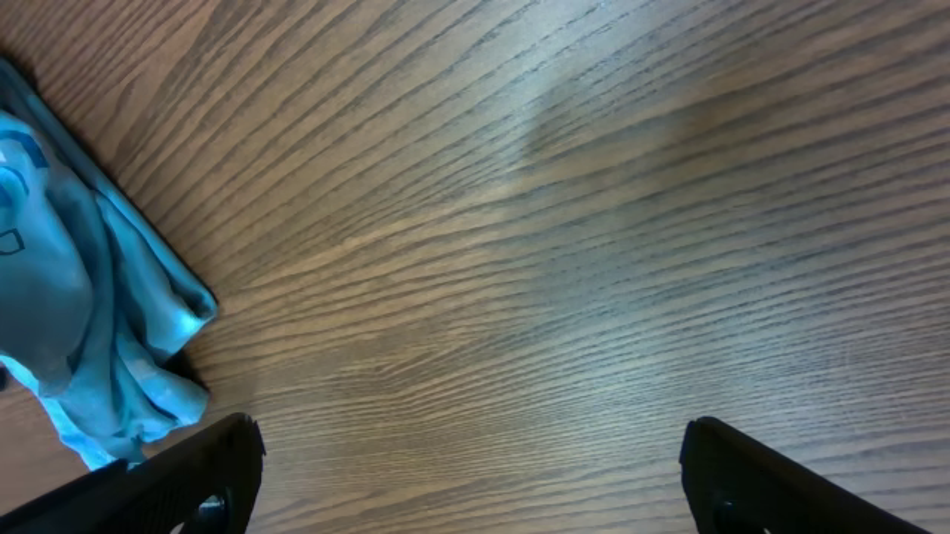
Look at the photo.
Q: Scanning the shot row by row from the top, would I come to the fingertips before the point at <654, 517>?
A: Yes.
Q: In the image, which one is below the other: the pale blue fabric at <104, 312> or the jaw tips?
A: In the image, the jaw tips are below the pale blue fabric at <104, 312>.
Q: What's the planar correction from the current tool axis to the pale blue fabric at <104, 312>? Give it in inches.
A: Move 8.7 inches left and 2.9 inches down.
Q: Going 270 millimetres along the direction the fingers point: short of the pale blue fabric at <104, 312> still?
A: No.
